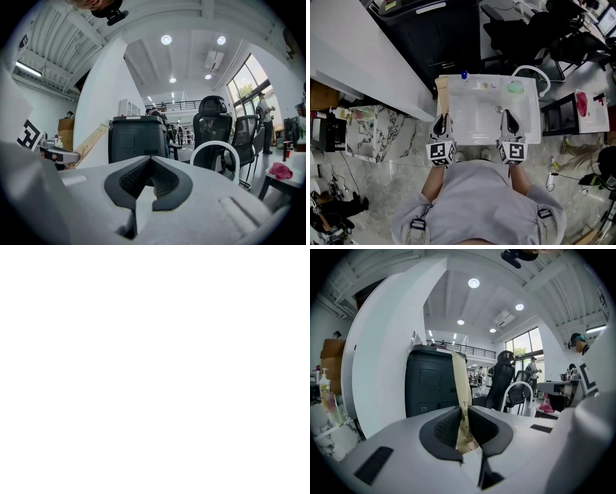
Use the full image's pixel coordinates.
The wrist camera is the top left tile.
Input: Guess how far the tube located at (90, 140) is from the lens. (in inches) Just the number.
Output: 8.1
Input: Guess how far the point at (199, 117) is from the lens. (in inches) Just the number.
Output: 19.8
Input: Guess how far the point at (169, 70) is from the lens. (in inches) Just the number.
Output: 196.0
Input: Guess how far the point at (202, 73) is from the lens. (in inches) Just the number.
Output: 172.2
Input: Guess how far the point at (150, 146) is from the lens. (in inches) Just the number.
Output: 24.6
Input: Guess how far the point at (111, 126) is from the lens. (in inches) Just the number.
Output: 28.4
